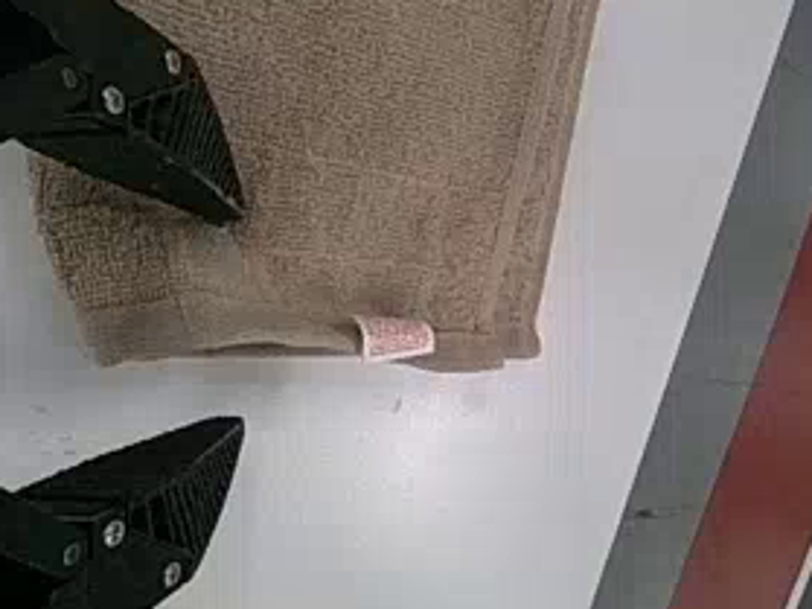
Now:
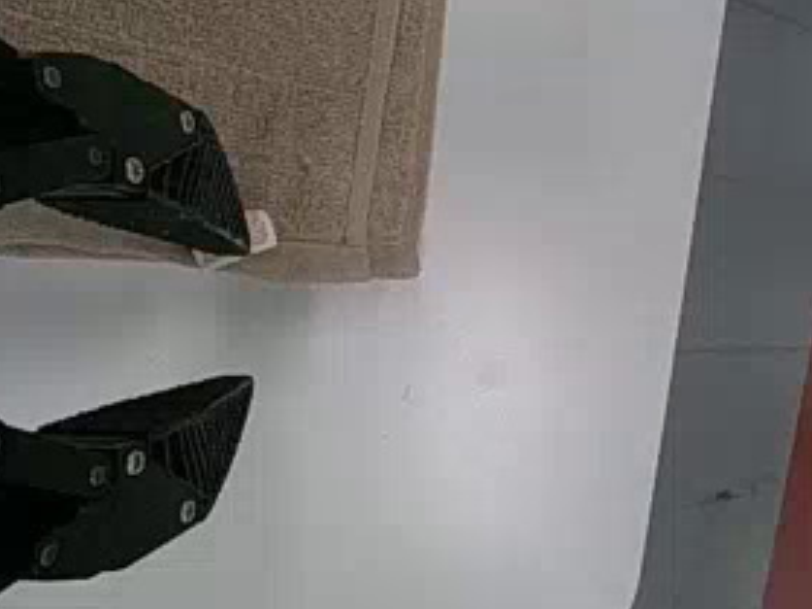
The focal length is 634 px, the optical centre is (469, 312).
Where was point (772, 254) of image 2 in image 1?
[731, 290]
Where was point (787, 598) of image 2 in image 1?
out of view
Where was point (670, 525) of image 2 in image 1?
hidden
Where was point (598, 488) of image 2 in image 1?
[564, 522]
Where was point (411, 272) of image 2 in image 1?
moved
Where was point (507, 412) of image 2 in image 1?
[492, 438]
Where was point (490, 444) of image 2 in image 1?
[469, 468]
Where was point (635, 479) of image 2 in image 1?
[601, 517]
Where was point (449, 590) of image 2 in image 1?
out of view
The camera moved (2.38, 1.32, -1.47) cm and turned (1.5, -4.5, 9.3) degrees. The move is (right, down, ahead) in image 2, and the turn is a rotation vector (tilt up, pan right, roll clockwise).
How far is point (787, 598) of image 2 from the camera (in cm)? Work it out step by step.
In image 1: out of view, so can't triangulate
Depth ≈ 199.9 cm
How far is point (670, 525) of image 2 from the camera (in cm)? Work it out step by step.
In image 1: hidden, so can't triangulate
Depth ≈ 161.6 cm
